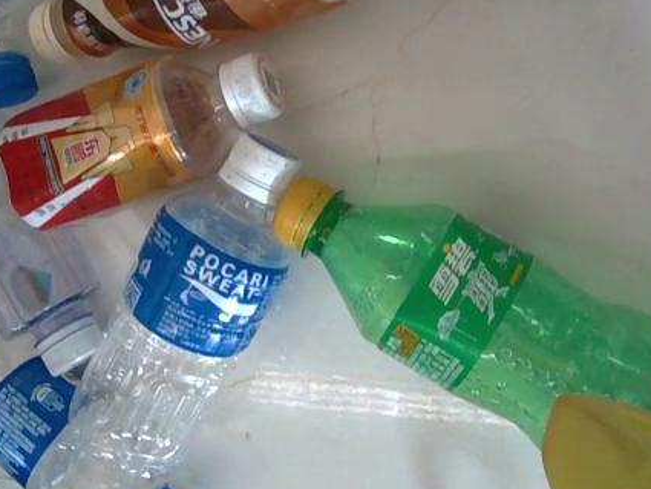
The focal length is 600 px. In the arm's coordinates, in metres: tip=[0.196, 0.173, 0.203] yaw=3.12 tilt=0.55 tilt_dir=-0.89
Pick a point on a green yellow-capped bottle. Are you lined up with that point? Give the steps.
Green yellow-capped bottle: at (478, 301)
Where the gripper would land: (389, 283)
Offset right in the image: about 0.031 m
Offset up in the image: about -0.003 m
Image right, in the arm's axes = (cos(yaw), sin(yaw)) = (cos(3.12), sin(3.12)) = (-1.000, 0.022)
Image up, in the arm's axes = (-sin(yaw), cos(yaw)) = (-0.022, -1.000)
Move = offset right * image right + offset up * image up = 0.031 * (-1.000, 0.022) + (-0.003) * (-0.022, -1.000) = (-0.031, 0.004) m
Goal = tip + move = (0.196, 0.173) + (-0.031, 0.004) = (0.165, 0.177) m
Length of the move = sqrt((-0.031)^2 + 0.004^2) = 0.031 m
Lined up (within 0.02 m)? 0.031 >= 0.02, so no
